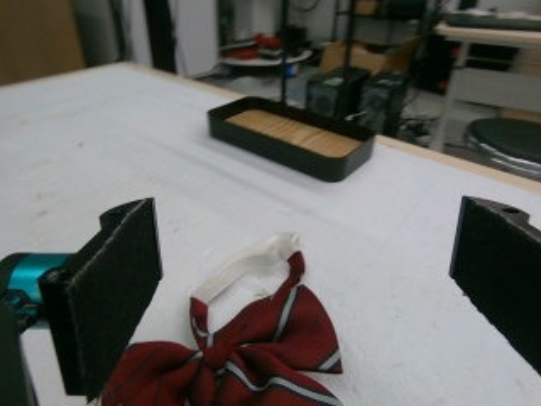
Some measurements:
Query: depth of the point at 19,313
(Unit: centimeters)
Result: 6.5cm
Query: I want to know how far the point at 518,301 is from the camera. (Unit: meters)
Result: 0.080m
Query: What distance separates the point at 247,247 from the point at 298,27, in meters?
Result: 3.274m
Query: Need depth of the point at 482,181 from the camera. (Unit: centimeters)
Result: 39.8cm
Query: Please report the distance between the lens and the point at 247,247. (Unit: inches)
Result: 11.6in
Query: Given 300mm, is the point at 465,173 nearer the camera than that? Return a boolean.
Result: false
